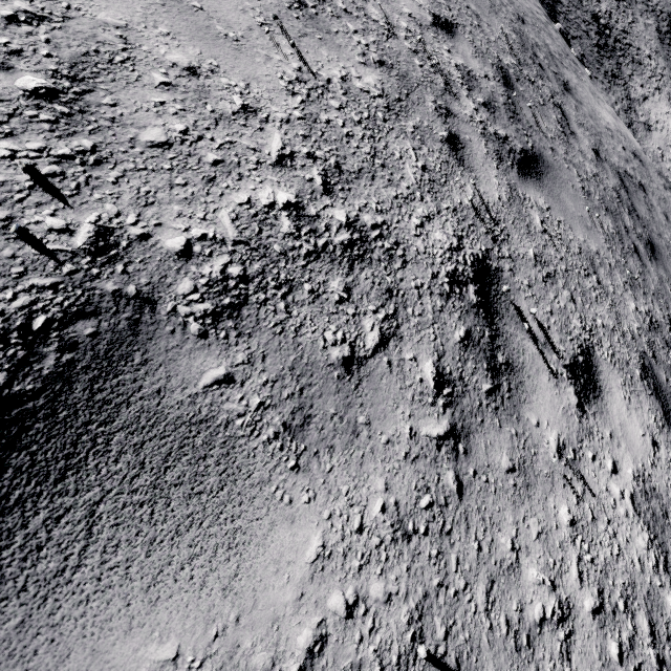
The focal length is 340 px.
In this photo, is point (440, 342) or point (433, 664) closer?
point (433, 664)

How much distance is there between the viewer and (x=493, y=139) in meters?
3.23

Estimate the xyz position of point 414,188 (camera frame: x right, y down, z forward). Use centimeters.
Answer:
(50, -93, 213)

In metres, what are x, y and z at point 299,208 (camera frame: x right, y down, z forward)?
(-0.17, -0.58, 1.54)

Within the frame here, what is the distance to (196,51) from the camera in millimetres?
1567

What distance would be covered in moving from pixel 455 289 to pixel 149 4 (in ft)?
6.65

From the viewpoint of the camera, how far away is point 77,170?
1.08m

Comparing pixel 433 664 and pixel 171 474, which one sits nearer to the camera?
pixel 171 474

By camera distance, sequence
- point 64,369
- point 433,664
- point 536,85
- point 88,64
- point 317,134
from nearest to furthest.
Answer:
point 64,369, point 433,664, point 88,64, point 317,134, point 536,85

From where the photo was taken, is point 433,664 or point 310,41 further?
point 310,41

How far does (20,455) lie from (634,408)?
348 cm

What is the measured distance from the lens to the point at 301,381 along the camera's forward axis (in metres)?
1.23

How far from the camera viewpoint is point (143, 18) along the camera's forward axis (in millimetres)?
1474

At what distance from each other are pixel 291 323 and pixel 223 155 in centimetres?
79

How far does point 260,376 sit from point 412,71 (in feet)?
9.97

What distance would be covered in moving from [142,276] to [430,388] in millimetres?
1242

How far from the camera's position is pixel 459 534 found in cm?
135

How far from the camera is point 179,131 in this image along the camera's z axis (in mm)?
1346

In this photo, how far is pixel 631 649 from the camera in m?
1.57

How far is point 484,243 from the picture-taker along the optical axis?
2.34 meters

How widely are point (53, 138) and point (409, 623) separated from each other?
1.96 m

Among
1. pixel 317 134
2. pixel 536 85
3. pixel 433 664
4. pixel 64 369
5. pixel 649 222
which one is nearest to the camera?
pixel 64 369

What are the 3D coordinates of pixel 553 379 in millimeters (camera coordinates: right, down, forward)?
(1401, 280, 2160)
